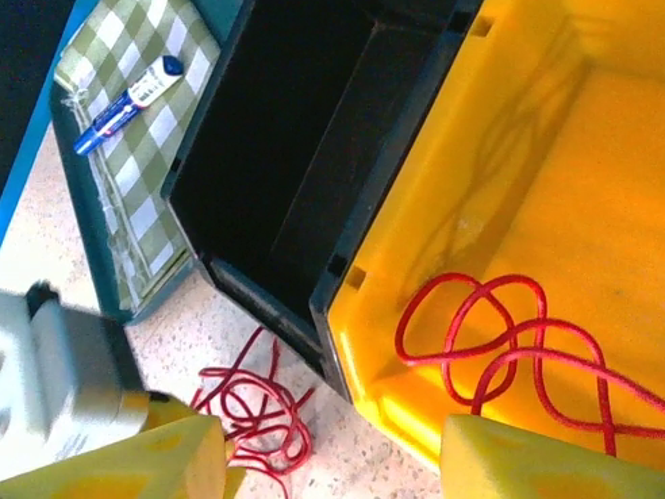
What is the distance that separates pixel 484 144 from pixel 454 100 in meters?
0.024

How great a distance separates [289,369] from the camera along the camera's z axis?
0.286m

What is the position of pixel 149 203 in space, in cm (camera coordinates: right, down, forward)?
(-13.2, -3.3, 38.0)

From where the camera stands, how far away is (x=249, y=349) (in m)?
0.307

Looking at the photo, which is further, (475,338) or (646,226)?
(475,338)

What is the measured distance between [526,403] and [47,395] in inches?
6.53

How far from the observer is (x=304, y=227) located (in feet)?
0.968

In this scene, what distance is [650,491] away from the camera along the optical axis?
2.53 inches

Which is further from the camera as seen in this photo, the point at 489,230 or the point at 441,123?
the point at 489,230

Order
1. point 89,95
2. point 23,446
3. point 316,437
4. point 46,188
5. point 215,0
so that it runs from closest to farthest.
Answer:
1. point 23,446
2. point 316,437
3. point 215,0
4. point 89,95
5. point 46,188

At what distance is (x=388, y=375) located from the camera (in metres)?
0.203

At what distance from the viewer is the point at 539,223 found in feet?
0.710

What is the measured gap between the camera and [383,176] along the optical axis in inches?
6.95

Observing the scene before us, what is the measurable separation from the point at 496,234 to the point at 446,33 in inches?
3.30

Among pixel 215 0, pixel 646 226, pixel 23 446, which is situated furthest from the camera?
pixel 215 0

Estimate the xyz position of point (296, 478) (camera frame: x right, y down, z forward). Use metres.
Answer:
(-0.018, 0.117, 0.271)

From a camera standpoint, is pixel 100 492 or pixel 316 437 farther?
pixel 316 437

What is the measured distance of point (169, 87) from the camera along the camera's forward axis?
39.2 centimetres

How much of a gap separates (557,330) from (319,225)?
0.133 m

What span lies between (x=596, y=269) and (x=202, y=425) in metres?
0.169

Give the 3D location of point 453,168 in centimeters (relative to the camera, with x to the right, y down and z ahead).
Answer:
(4.0, -2.7, 17.5)

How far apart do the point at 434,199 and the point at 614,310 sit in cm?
8.3

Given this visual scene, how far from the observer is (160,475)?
70 millimetres
